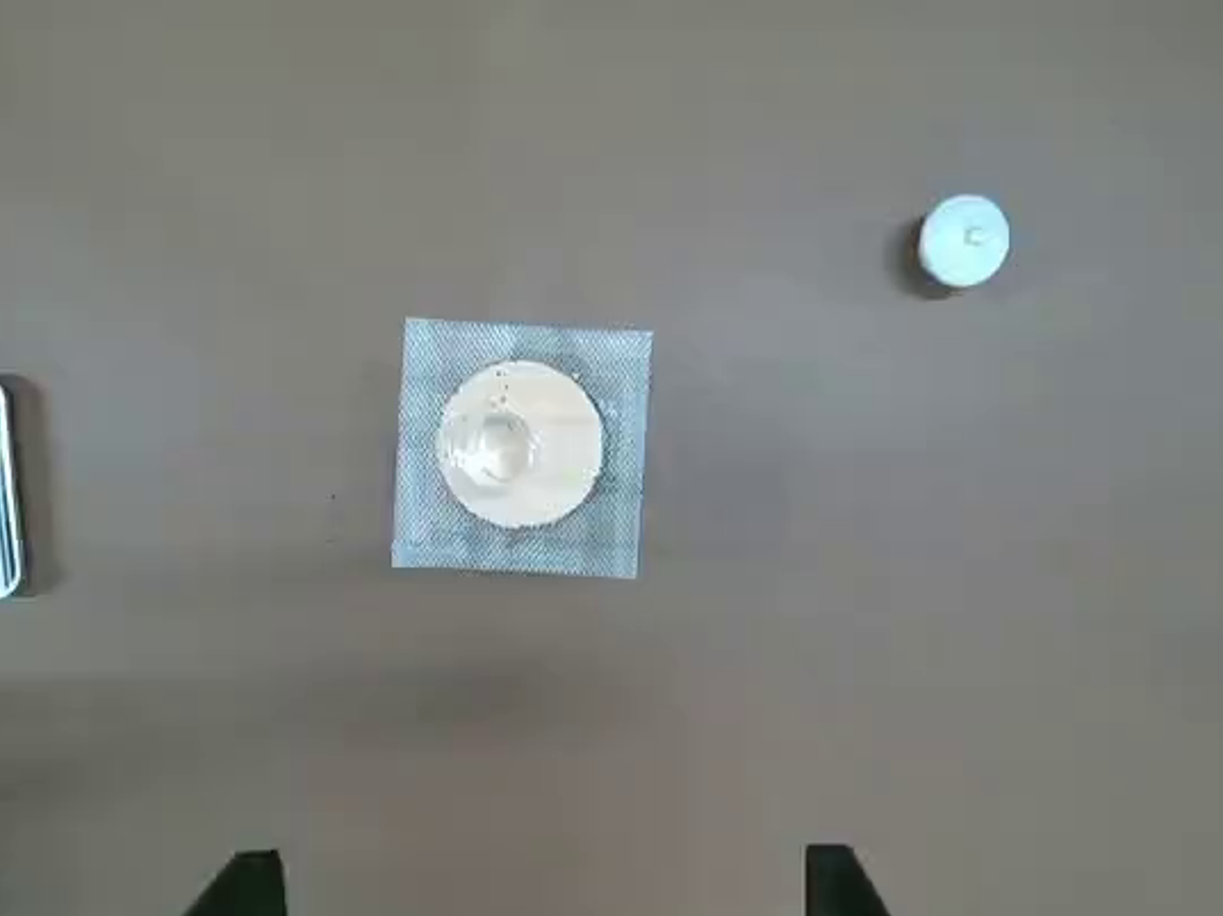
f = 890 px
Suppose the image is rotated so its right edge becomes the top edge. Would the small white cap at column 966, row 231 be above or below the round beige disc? above
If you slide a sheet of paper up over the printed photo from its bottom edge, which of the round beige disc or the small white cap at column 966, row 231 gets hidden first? the round beige disc
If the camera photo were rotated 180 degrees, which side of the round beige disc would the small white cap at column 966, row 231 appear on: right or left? left
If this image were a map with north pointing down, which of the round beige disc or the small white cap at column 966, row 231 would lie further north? the round beige disc
